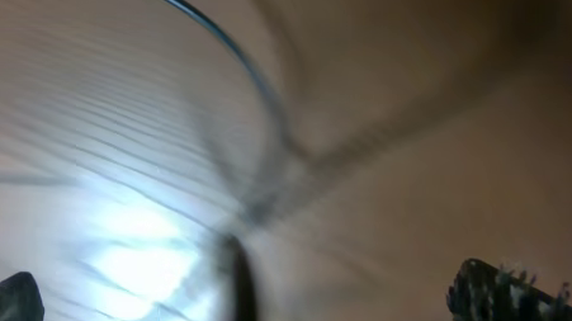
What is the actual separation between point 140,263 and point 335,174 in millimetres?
133

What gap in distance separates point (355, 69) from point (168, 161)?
4.71 inches

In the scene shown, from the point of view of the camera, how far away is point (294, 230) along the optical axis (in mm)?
251

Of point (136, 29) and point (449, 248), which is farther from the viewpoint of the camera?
point (449, 248)

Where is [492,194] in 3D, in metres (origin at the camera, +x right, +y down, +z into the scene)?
(0.117, 0.020, 0.252)

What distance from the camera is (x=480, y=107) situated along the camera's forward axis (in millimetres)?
242

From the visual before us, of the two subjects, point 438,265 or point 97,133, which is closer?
point 97,133

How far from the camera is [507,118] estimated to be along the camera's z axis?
0.244 m

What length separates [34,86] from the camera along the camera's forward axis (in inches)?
8.86

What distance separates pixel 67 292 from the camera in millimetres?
252

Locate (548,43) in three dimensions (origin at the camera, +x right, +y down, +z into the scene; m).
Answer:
(0.139, -0.062, 0.237)

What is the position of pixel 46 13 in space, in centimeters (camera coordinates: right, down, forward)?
(-13.6, -8.4, 21.7)

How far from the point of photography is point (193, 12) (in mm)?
222

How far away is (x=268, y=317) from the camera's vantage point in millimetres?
261

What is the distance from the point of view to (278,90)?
234mm

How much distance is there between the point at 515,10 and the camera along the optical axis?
0.763 ft

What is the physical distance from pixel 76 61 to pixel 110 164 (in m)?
0.063

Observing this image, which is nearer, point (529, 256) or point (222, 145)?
point (222, 145)

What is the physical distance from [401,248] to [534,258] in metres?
0.078

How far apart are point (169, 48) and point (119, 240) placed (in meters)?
0.121

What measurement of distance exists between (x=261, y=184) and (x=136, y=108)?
0.086 meters
